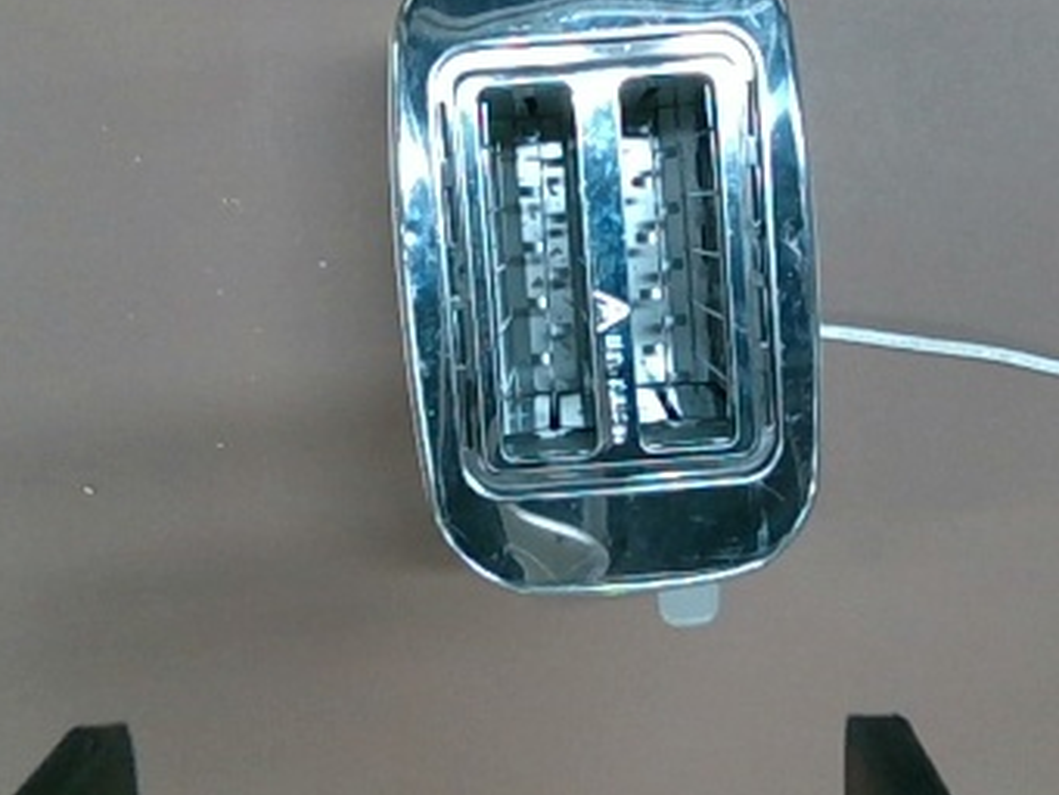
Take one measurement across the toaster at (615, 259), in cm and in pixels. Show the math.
Actual span: about 15.3 cm
Edge pixels: (400, 276), (815, 244)
Span in pixels = sqrt((815 - 400)^2 + (276 - 244)^2) = 416 px
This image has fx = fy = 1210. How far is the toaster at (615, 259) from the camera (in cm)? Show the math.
Distance = focal length * actual span / span in pixels = 1210 * 15.3 / 416 = 44.5 cm
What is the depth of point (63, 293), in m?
0.617
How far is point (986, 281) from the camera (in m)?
0.617
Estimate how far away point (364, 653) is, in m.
0.632
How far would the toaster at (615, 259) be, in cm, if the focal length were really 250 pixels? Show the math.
Distance = focal length * actual span / span in pixels = 250 * 15.3 / 416 = 9.2 cm
